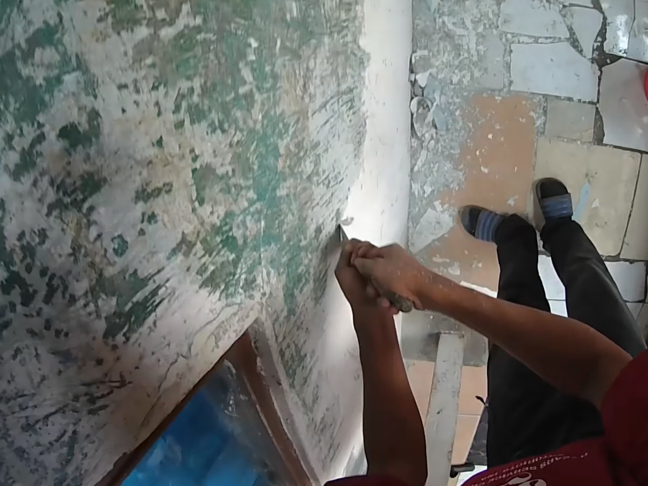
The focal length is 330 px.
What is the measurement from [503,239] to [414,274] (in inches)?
29.54

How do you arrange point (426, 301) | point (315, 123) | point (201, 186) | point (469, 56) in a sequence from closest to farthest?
point (201, 186) → point (426, 301) → point (315, 123) → point (469, 56)

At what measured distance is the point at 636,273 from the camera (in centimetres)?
86.7

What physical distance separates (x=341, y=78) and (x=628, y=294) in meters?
1.385

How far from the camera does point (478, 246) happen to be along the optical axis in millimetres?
1079

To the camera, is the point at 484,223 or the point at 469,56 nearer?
the point at 469,56

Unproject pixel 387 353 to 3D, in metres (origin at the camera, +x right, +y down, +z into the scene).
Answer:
(0.082, 0.150, 0.425)

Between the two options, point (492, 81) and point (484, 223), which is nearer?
point (492, 81)

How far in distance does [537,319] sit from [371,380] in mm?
235

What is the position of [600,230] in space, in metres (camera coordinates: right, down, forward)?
(0.965, -0.031, 0.869)

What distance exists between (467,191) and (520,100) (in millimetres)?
364

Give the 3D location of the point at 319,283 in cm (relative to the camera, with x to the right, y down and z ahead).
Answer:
(-0.8, 5.9, 48.8)

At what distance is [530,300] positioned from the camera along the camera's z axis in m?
0.692

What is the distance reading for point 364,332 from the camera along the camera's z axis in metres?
0.442

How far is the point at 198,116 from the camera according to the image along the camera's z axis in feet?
0.767

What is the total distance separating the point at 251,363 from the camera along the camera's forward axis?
1.210 ft

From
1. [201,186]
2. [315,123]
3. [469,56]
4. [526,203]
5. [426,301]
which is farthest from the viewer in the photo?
[526,203]

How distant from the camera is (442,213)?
1.104 meters

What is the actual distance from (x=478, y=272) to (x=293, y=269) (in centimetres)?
96.3

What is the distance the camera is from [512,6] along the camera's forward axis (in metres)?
0.714

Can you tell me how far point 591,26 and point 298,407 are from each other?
1.288 meters

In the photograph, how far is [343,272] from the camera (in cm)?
47.0

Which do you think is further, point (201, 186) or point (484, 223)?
point (484, 223)
